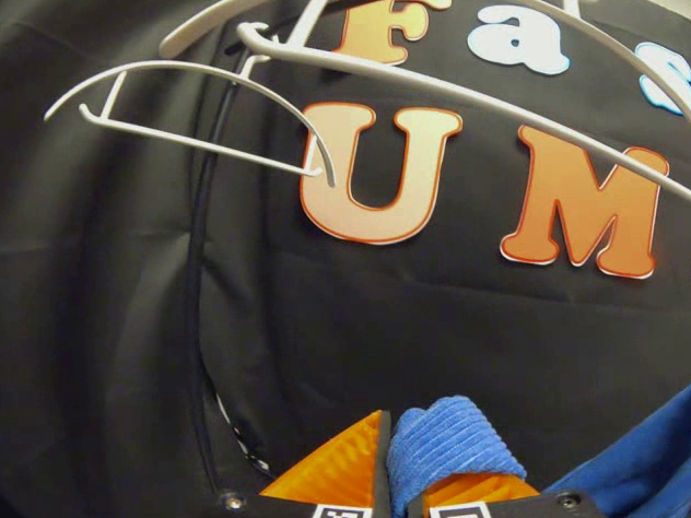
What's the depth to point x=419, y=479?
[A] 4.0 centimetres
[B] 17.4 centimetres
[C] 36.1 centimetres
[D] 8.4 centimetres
[D]
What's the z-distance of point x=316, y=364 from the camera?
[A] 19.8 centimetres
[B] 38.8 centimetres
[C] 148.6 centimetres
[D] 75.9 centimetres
[D]
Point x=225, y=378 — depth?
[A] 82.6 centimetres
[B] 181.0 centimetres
[A]
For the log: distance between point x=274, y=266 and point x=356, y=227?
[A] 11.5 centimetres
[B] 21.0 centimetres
[B]
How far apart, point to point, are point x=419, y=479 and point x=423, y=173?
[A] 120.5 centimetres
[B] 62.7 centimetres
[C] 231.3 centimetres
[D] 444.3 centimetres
[B]
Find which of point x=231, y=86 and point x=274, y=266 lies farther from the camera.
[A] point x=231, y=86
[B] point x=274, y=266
[B]
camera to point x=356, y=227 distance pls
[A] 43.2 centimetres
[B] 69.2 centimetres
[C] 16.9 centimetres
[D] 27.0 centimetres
[B]
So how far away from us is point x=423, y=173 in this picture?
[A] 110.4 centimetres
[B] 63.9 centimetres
[B]
